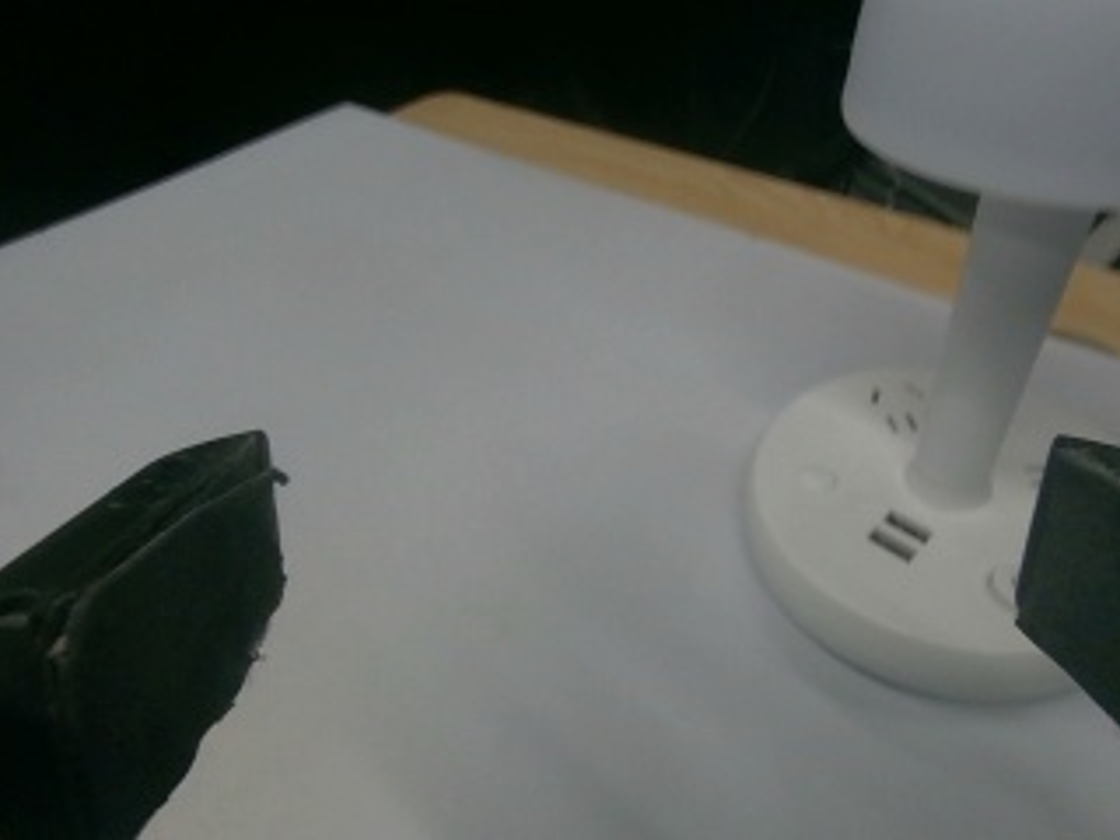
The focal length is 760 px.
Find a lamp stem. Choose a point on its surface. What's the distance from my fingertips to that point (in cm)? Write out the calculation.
Where the fingertips would meet: at (628, 478), depth ≈ 11.2 cm
Lamp stem: at (1027, 236), depth ≈ 16.5 cm
Forward = object depth - fingertip depth = 16.5 - 11.2 = 5.3 cm
Right of the fingertips ≈ 9.1 cm
Down from the fingertips ≈ -4.9 cm
Distance = sqrt(forward^2 + right^2 + down^2) = sqrt(5.3^2 + 9.1^2 + (-4.9)^2) = 11.6 cm
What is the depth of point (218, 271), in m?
0.434
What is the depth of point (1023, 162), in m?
0.132
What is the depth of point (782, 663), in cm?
22.3
